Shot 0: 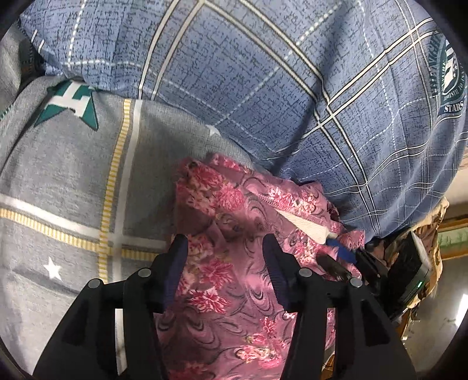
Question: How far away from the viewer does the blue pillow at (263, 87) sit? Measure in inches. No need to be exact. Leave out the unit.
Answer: 6

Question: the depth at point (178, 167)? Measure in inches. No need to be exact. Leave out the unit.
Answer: 6

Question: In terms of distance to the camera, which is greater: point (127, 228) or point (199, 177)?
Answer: point (199, 177)

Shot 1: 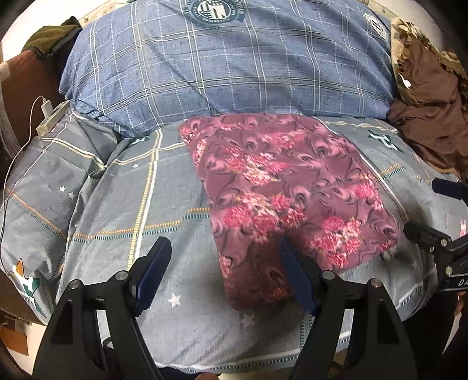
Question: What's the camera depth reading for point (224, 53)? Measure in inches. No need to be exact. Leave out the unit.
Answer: 15

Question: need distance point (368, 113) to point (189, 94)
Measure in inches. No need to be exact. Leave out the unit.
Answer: 23

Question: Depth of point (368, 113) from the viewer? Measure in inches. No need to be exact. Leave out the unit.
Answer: 17

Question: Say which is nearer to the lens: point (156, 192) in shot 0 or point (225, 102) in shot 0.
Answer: point (156, 192) in shot 0

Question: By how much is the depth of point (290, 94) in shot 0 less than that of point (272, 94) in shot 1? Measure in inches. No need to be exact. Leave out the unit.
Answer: 12

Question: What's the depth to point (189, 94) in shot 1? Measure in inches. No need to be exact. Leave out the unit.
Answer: 17

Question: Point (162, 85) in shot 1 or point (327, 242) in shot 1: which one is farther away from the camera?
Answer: point (162, 85) in shot 1

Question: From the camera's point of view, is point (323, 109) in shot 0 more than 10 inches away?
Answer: No.

